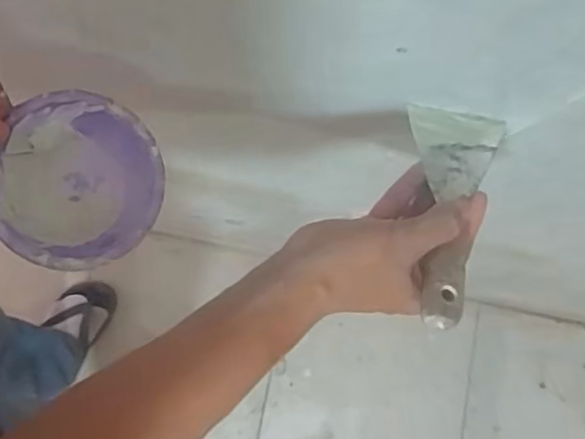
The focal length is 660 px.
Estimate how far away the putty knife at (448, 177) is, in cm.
45.0
